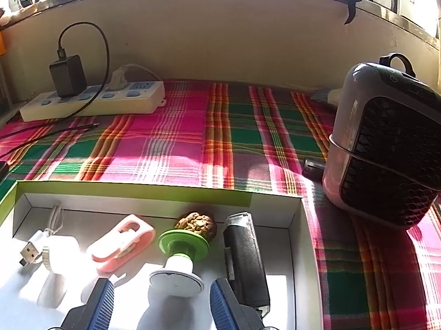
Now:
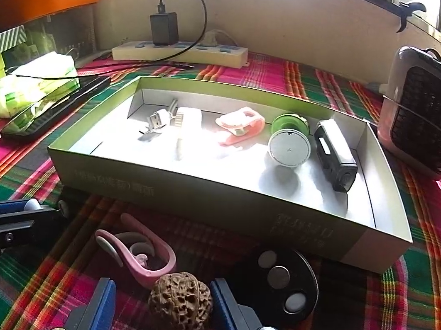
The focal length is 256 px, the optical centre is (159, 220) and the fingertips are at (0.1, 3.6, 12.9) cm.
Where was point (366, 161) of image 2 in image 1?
[297, 259]
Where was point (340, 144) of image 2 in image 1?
[250, 264]
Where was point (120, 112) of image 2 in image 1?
[4, 232]
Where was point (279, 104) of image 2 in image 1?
[178, 196]
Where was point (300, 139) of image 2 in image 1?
[187, 278]
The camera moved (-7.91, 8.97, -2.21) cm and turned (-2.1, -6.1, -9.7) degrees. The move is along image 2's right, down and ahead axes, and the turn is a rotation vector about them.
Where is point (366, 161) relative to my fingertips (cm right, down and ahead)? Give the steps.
In image 1: (297, 259)
Lens distortion: too large to triangulate
Depth by eye ~ 16.8 cm
Right of the camera ~ 18.5 cm
Down from the camera ~ -5.3 cm
From the fingertips = (right, down, depth) - fingertips = (18.5, -5.3, 16.8) - (0.1, 3.6, 12.9) = (18.4, -8.9, 3.9) cm
Would the fingertips close on that exact spot? no
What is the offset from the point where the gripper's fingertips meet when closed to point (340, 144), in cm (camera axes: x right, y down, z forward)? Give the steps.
In image 1: (250, 264)
Lens distortion: too large to triangulate
Depth by eye ~ 15.7 cm
Right of the camera ~ 14.2 cm
Down from the camera ~ -6.0 cm
From the fingertips = (right, down, depth) - fingertips = (14.2, -6.0, 15.7) - (0.1, 3.6, 12.9) = (14.1, -9.6, 2.8) cm
Would the fingertips close on that exact spot? no
